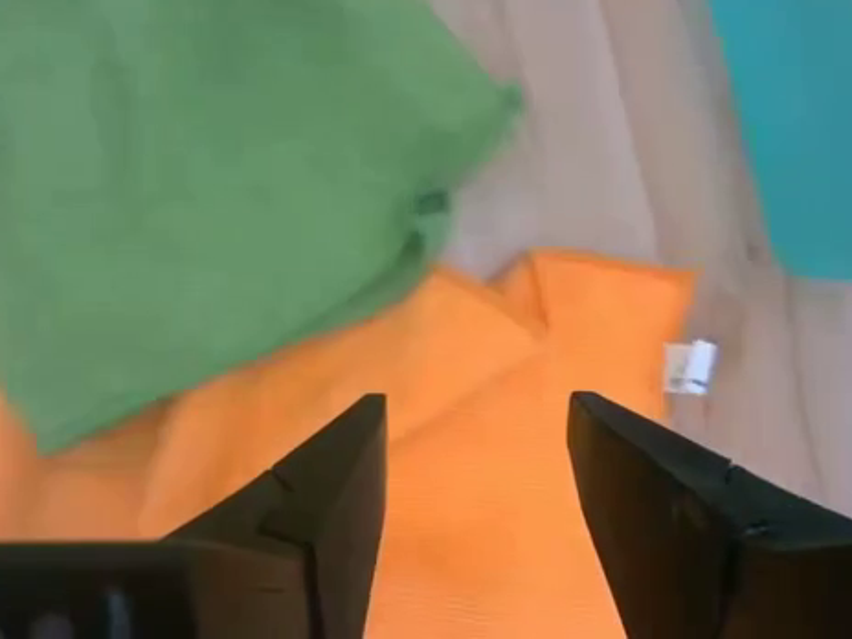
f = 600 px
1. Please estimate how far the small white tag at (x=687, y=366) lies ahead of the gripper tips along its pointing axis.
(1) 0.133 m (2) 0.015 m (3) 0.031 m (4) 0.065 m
(1)
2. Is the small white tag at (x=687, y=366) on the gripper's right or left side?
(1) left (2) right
(2)
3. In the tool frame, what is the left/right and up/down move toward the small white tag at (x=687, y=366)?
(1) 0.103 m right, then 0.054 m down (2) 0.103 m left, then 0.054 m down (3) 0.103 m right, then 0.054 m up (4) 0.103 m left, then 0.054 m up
(1)
